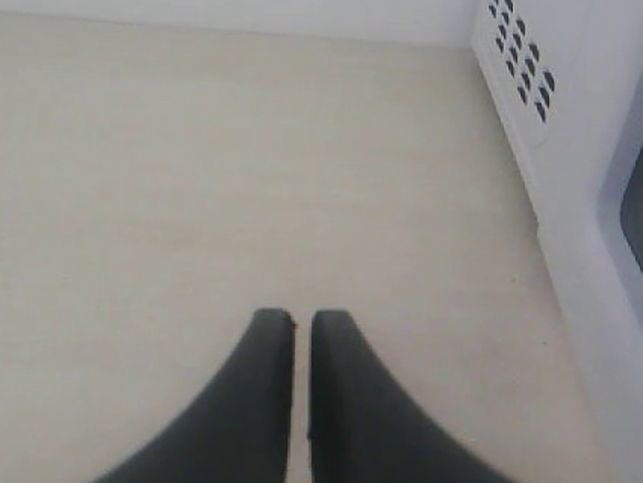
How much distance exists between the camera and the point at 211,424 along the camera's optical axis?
0.268 ft

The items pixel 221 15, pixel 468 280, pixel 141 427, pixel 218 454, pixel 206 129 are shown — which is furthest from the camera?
pixel 221 15

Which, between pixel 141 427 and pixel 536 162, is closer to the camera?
pixel 141 427

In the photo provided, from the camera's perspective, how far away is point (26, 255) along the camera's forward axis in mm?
406

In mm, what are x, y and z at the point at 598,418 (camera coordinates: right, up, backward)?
(122, -77, -338)

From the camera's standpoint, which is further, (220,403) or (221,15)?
(221,15)

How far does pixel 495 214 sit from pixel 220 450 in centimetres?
40.6

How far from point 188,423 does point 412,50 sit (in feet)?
2.00

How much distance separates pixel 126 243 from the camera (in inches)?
16.50

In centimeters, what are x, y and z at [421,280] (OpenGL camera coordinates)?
(5.4, -2.1, -40.9)

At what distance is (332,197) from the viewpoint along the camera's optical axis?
46.5 centimetres

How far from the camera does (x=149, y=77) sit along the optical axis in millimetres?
581

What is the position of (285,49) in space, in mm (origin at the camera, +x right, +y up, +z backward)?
(-32, 168, -640)

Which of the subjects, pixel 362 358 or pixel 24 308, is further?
pixel 24 308

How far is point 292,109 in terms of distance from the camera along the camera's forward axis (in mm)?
555

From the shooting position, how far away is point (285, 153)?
504 millimetres

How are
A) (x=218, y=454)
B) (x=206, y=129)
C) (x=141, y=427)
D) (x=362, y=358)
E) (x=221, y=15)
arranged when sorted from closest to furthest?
(x=218, y=454) → (x=362, y=358) → (x=141, y=427) → (x=206, y=129) → (x=221, y=15)

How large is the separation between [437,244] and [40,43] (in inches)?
15.55

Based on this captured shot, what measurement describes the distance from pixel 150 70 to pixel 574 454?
1.397ft

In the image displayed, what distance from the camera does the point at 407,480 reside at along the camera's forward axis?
0.07 m

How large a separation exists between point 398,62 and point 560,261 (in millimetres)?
293

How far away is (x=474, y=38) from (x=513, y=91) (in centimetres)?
15.0

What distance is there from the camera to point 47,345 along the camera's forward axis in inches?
14.05
